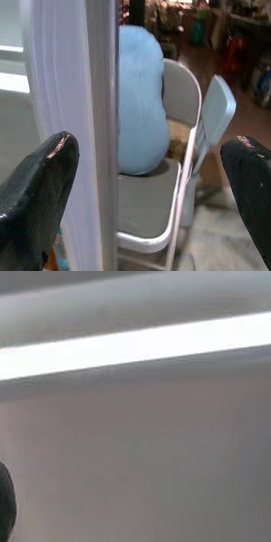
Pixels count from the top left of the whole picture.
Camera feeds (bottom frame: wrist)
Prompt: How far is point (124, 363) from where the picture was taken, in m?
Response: approx. 0.204 meters

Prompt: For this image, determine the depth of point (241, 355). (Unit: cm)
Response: approx. 19.8 centimeters

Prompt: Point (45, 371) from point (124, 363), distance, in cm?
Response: approx. 3.0 centimeters

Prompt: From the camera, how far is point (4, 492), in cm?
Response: approx. 9.8 centimeters

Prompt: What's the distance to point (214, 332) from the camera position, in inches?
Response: approx. 8.0 inches

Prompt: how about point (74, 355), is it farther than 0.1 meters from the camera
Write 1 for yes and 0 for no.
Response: 1

